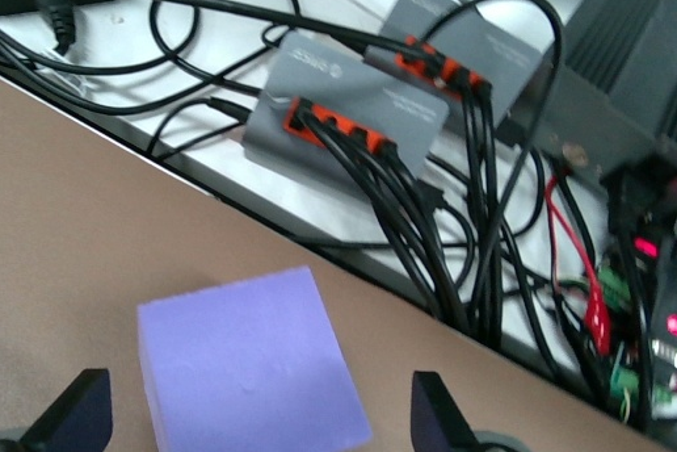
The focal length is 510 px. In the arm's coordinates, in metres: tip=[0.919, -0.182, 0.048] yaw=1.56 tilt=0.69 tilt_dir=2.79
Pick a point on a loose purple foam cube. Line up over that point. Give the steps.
Loose purple foam cube: at (251, 400)
Spot straight below the gripper: (260, 399)
Error right in the image ≈ -0.005 m
Error up in the image ≈ -0.002 m
Image right, in the arm's axes = (cos(yaw), sin(yaw)) = (cos(1.56), sin(1.56)) = (0.011, 1.000)
Image up, in the arm's axes = (-sin(yaw), cos(yaw)) = (-1.000, 0.011)
Move = error right * image right + error up * image up = -0.005 * (0.011, 1.000) + (-0.002) * (-1.000, 0.011) = (0.002, -0.005) m
New position = tip + move = (0.919, -0.182) + (0.002, -0.005) = (0.921, -0.187) m
Length of the move = sqrt(0.002^2 + (-0.005)^2) = 0.005 m
Lined up already (within 0.02 m)? 0.005 < 0.02, so yes
